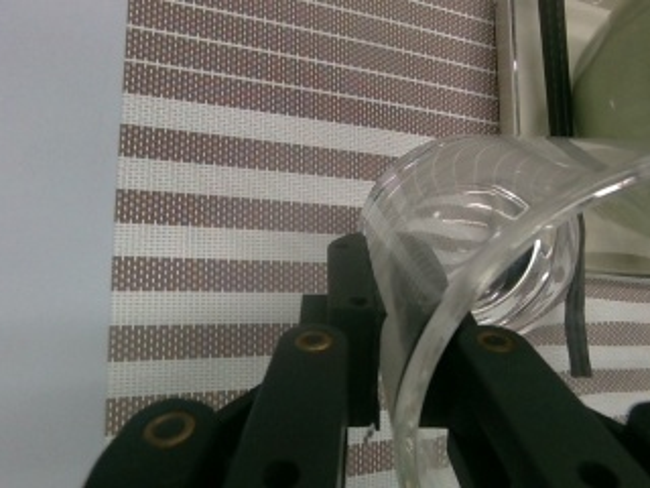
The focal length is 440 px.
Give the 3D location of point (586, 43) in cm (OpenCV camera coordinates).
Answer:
(12.6, -9.7, 20.9)

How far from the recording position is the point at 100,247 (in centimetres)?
14.5

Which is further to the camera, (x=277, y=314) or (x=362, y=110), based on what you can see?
(x=362, y=110)

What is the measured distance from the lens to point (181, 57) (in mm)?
160

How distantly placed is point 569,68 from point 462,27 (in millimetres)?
54

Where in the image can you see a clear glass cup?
(472,245)

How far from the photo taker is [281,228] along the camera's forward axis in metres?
0.17

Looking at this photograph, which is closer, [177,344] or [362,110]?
[177,344]

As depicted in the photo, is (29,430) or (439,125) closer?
(29,430)

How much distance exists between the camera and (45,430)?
0.441 feet

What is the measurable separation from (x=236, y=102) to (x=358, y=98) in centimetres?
5.0

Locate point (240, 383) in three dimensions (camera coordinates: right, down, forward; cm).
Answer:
(-2.9, 4.9, 15.4)

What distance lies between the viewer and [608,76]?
166 millimetres

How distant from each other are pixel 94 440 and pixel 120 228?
0.220 feet

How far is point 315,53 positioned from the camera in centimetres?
17.8

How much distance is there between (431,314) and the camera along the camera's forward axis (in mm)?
77

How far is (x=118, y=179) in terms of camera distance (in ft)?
0.49

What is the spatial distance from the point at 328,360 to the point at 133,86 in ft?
0.43
